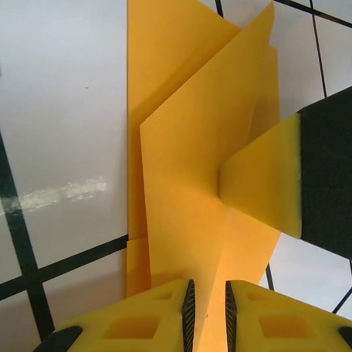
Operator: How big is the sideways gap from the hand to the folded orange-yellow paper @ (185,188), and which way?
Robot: Something like 0.9 cm left.
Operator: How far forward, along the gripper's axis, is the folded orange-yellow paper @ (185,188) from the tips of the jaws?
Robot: Close to 3.1 cm.
